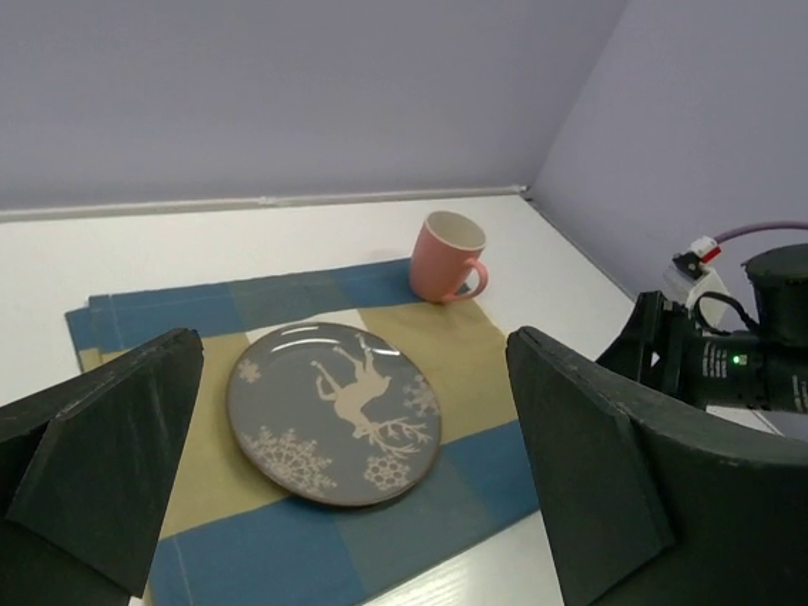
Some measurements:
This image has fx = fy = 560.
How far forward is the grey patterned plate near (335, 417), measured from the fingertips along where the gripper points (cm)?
Approximately 15.3 cm.
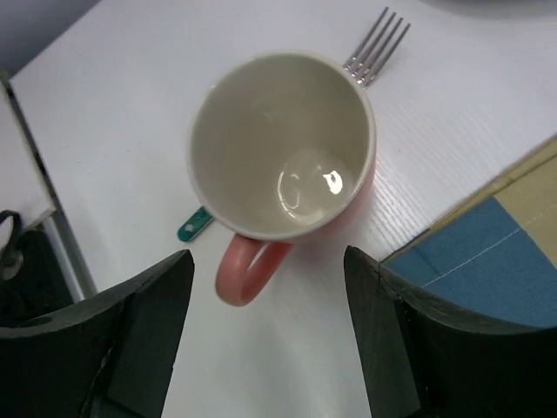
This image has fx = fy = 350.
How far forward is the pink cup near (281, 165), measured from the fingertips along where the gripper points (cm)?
Approximately 9.1 cm.
